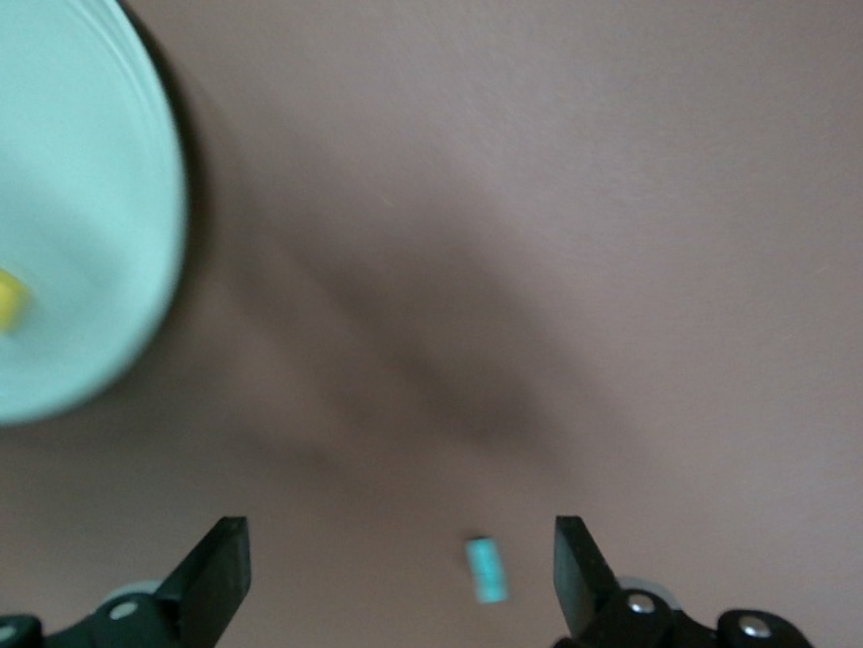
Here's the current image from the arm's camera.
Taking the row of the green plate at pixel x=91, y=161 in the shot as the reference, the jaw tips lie below it.
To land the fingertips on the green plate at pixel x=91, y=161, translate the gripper 0.126 m left, 0.125 m up and 0.052 m forward.
